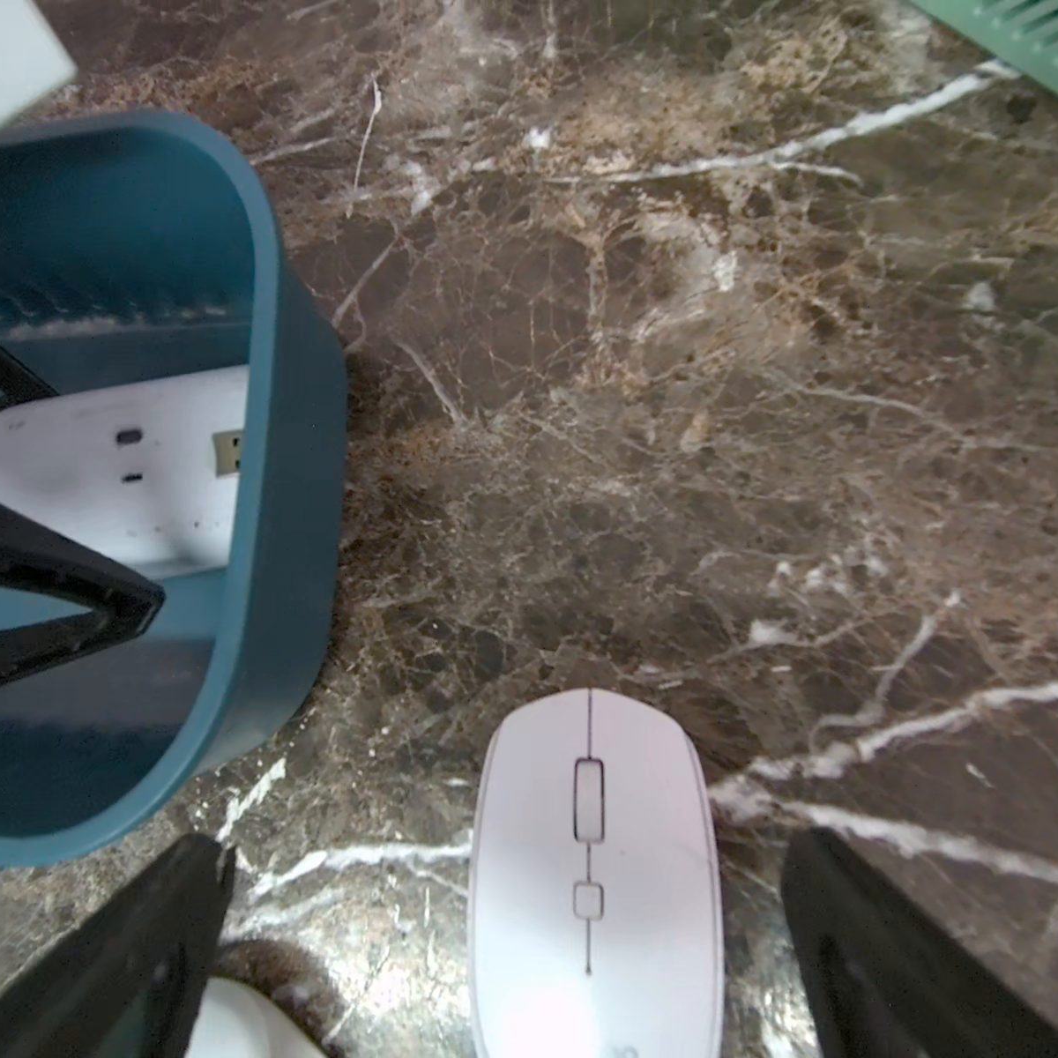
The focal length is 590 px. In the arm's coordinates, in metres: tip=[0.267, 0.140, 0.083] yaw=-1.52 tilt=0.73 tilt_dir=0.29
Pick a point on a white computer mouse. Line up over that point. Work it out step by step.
White computer mouse: pixel (593, 883)
Where the gripper would land: (543, 809)
Error right in the picture: about 0.011 m
Error up in the picture: about -0.014 m
Picture right, in the arm's axes = (cos(yaw), sin(yaw)) = (cos(-1.52), sin(-1.52)) = (0.051, -0.999)
Picture up, in the arm's axes = (-sin(yaw), cos(yaw)) = (0.999, 0.051)
Move = error right * picture right + error up * picture up = 0.011 * (0.051, -0.999) + (-0.014) * (0.999, 0.051) = (-0.013, -0.012) m
Target = tip + move = (0.267, 0.140) + (-0.013, -0.012) = (0.254, 0.128) m
Length of the move = sqrt((-0.013)^2 + (-0.012)^2) = 0.018 m
Lined up before the move (within 0.02 m)? 0.018 < 0.02, so yes
